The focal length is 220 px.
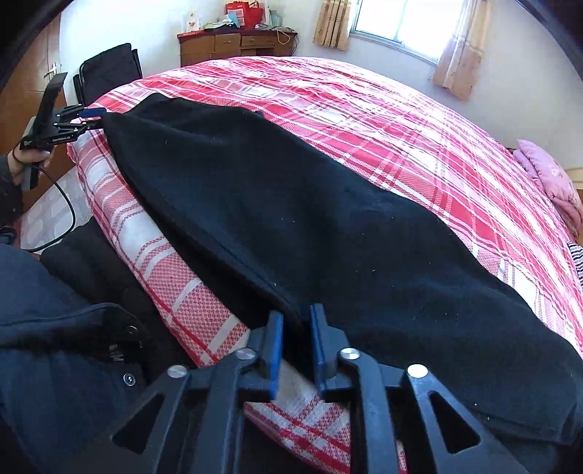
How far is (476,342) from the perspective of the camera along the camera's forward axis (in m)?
0.108

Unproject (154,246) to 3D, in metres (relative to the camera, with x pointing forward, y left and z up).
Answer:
(0.152, 0.109, 0.003)

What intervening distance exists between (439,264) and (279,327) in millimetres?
130

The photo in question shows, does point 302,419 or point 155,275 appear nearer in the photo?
point 302,419

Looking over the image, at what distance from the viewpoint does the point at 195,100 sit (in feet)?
0.987

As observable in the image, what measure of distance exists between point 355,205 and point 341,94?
408 mm

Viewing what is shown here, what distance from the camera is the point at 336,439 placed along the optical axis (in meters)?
0.088

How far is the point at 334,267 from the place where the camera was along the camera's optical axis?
0.447 ft

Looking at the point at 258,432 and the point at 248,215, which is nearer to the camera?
the point at 258,432

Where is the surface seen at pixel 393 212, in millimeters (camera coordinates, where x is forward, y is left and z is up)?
(161, -78, 30)

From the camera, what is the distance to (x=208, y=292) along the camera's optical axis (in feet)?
0.444

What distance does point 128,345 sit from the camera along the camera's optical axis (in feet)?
0.407

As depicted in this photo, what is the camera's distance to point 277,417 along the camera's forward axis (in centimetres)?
9.9

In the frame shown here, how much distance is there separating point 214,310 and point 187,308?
19 millimetres

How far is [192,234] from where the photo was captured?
141 mm

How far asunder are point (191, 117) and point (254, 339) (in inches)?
10.42

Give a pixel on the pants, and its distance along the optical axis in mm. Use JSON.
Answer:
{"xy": [292, 219], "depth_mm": 156}

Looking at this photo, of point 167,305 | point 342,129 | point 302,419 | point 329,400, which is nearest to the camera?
point 329,400
